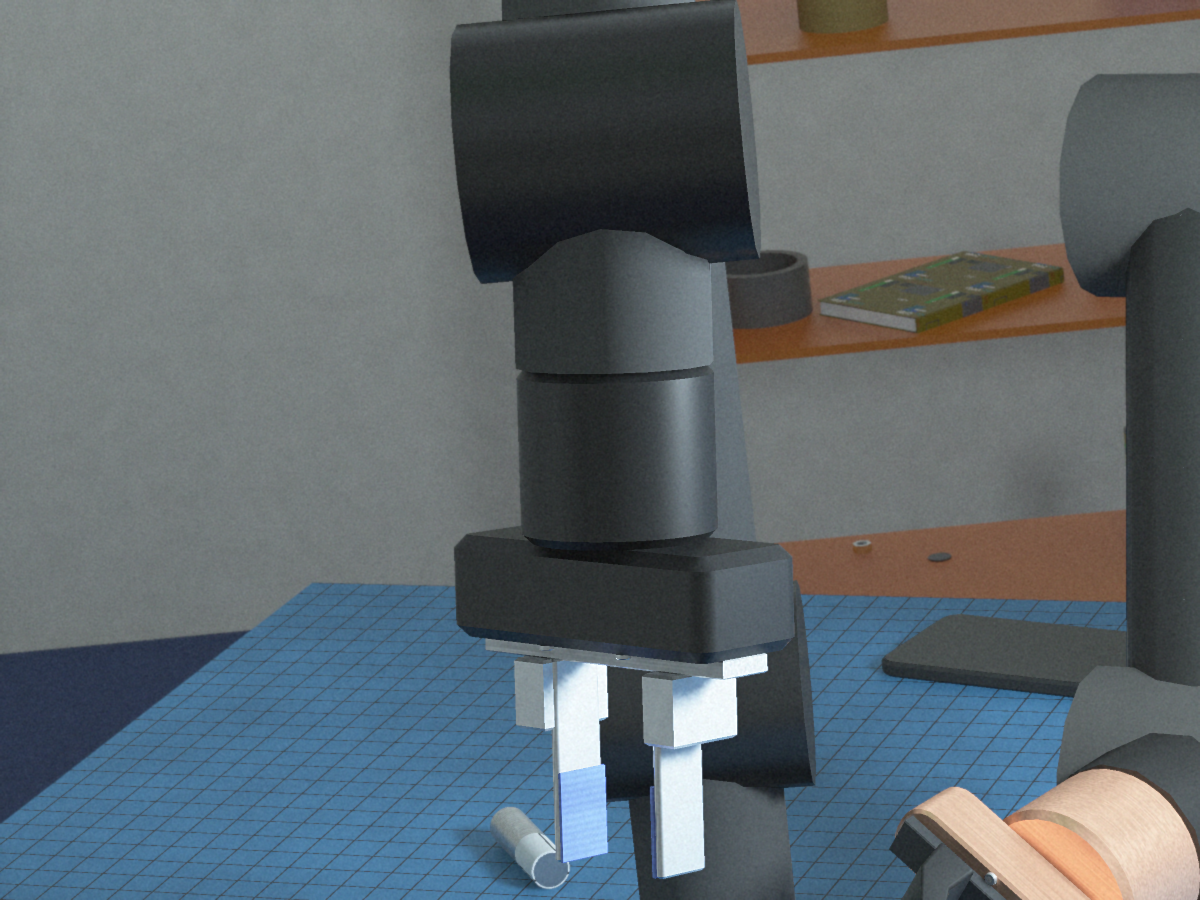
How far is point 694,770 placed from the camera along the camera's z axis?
1430 millimetres

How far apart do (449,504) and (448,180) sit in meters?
0.374

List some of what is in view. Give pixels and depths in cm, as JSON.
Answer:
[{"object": "battery", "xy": [528, 847], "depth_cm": 208.2}]

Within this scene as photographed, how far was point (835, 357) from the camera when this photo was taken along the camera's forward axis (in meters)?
5.063

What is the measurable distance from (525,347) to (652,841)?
159mm

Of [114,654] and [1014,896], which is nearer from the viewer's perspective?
[1014,896]

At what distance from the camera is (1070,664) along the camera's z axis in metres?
2.261

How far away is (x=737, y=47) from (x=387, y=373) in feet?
12.119

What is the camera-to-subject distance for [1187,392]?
1867mm

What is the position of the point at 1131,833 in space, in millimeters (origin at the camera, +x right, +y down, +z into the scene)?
(202, 145, 1728)

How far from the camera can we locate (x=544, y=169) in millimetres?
1385

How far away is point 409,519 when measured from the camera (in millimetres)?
5131

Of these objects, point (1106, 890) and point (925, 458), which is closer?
point (1106, 890)

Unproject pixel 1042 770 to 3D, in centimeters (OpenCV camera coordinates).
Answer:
(20.9, 15.1, 215.0)

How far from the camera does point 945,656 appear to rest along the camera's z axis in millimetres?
2293

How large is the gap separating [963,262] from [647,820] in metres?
2.449

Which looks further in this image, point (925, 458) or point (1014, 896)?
point (925, 458)

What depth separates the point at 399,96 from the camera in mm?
4990
